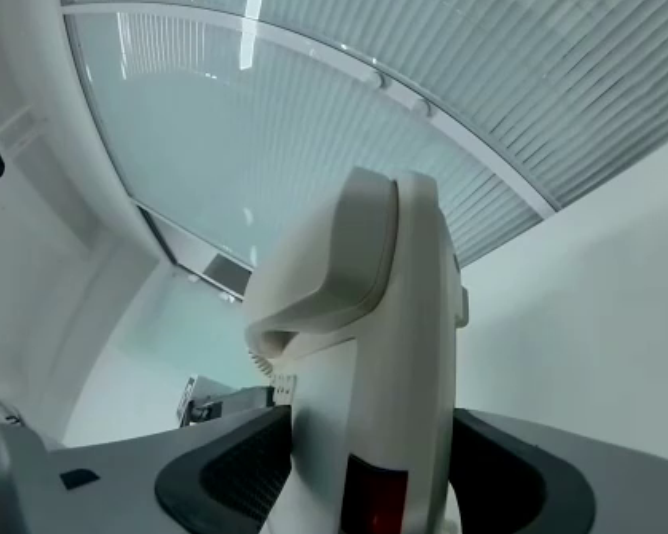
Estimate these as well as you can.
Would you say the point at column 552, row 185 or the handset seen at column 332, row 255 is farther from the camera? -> point at column 552, row 185
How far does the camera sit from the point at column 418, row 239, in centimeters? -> 8.1
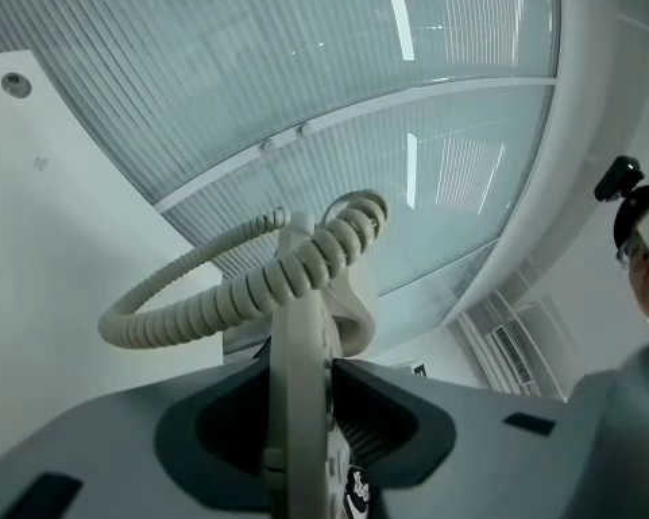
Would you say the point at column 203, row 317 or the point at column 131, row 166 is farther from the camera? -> point at column 131, row 166
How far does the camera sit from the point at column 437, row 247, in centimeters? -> 105.8
